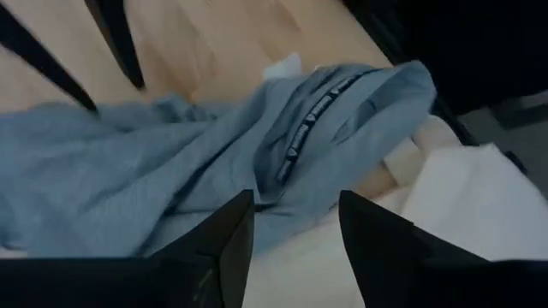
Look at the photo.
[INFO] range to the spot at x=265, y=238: 210 mm
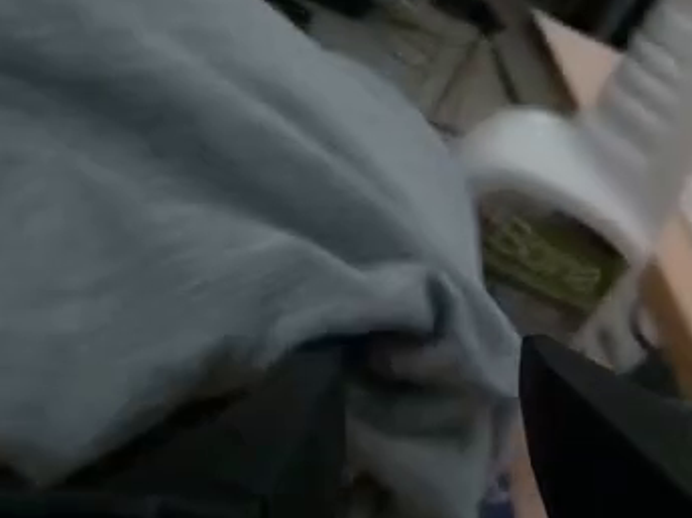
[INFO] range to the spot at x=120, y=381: 116 mm
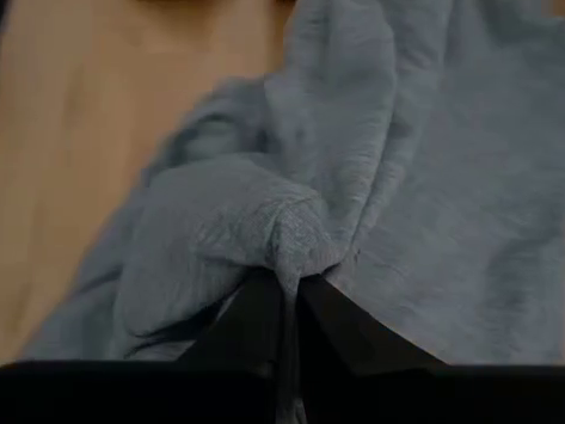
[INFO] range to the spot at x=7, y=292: 204 mm
